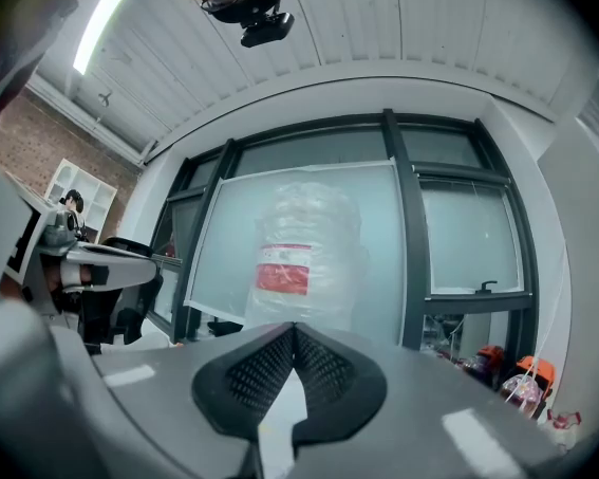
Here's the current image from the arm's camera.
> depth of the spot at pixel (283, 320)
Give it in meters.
0.285 m.
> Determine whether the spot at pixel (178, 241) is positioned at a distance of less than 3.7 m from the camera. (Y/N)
Y.
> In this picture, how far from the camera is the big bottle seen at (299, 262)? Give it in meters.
0.310 m.
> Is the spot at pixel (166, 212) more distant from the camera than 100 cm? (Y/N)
Y.
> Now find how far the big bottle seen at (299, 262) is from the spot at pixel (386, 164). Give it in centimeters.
112.4 cm.
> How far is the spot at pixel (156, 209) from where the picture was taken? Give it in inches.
63.2 in.
